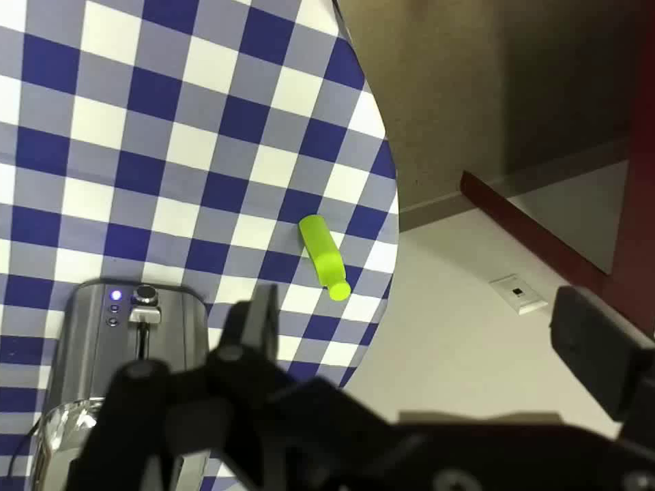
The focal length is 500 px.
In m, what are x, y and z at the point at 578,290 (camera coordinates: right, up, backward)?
(0.077, -0.014, -0.154)

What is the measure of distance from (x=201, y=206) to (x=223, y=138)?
0.078 meters

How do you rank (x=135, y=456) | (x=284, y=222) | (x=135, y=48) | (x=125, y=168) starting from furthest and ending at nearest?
(x=284, y=222) > (x=125, y=168) > (x=135, y=48) > (x=135, y=456)

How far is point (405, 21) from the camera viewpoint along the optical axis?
1.194 metres

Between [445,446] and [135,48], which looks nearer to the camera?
[445,446]

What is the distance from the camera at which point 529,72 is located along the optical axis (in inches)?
53.03

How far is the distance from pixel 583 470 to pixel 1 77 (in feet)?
1.634

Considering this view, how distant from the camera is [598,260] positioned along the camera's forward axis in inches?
43.54

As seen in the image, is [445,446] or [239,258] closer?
[445,446]

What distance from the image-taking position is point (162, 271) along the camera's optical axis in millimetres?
557

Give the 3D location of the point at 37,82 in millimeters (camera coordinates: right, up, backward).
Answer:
(-251, 142, -430)

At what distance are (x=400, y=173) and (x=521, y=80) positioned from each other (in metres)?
0.401

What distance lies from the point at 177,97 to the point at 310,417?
43.7 centimetres

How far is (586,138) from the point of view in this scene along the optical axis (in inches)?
59.24

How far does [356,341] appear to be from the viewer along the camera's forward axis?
2.250ft

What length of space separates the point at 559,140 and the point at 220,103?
128.3 centimetres

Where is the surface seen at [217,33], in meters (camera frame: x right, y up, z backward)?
(-0.098, 0.191, -0.448)

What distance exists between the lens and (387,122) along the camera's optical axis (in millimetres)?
1320

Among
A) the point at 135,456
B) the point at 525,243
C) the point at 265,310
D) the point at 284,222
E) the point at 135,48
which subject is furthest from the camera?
the point at 525,243

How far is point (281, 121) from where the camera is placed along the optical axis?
1.652ft

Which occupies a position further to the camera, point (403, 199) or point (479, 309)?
point (403, 199)

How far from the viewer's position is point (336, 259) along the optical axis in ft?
1.664

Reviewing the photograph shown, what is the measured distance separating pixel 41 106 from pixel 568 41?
1.322m
